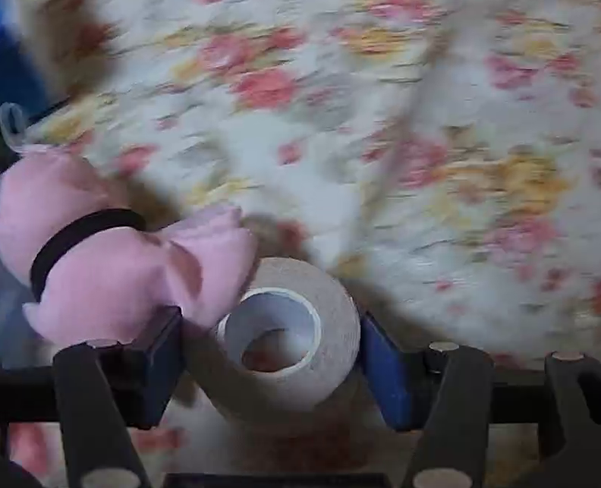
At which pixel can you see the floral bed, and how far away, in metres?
(493, 25), 0.239 metres

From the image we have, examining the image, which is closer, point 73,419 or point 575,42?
point 73,419

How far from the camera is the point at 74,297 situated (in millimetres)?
140

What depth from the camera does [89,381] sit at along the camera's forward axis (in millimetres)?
82

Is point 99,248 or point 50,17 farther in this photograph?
point 50,17

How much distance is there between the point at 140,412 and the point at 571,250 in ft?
0.50

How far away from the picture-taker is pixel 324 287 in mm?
132

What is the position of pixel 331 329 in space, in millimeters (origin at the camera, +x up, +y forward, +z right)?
(-19, 127, 7)

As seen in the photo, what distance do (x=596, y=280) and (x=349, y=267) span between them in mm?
87

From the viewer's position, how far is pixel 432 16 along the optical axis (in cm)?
24.0

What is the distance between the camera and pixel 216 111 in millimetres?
221

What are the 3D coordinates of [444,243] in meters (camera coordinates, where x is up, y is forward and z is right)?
(0.000, 0.186, 0.048)

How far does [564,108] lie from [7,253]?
0.22 m

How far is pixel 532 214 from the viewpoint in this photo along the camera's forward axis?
0.623 feet

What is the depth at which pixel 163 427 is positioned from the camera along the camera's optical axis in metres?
0.17

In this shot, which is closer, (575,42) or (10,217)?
(10,217)

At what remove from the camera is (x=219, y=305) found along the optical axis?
5.15 inches
